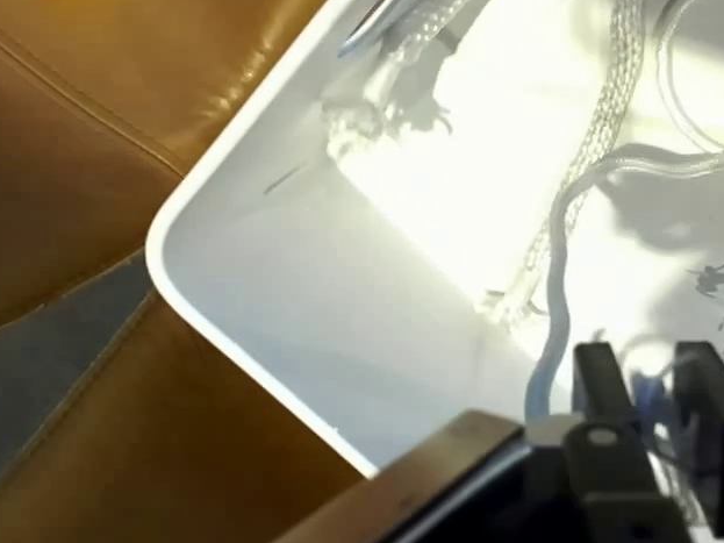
Now find how far point (602, 161) is from point (580, 104). Answer in mm. No need to be exact.

29 millimetres or so.

Who's closer to the camera, point (102, 316) or point (237, 278)?

Point (237, 278) is closer.

How far away does point (87, 438) sit from the point where this was shot? Answer in mm. No need to be exact.

About 378 millimetres from the camera.

